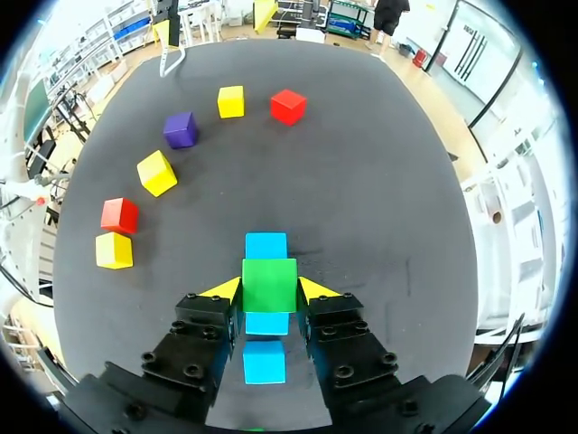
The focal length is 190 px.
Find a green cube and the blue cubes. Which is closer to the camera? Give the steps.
Green cube: at (269, 283), depth ≈ 9.5 cm
Blue cubes: at (265, 244), depth ≈ 13.7 cm
Comparison: 9.5 < 13.7
Answer: green cube
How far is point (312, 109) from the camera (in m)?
0.231
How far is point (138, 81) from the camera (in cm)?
26.5
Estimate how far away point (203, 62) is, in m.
0.279
